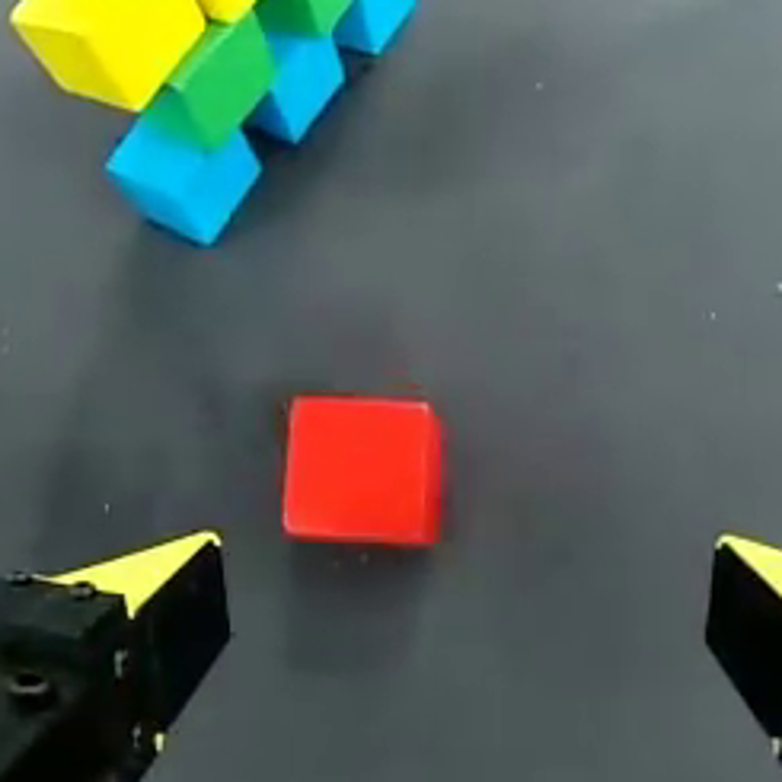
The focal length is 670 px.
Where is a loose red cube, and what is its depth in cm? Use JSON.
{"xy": [365, 470], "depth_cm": 14.0}
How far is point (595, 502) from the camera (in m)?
0.16
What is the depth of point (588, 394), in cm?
17.3
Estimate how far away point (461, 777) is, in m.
0.14
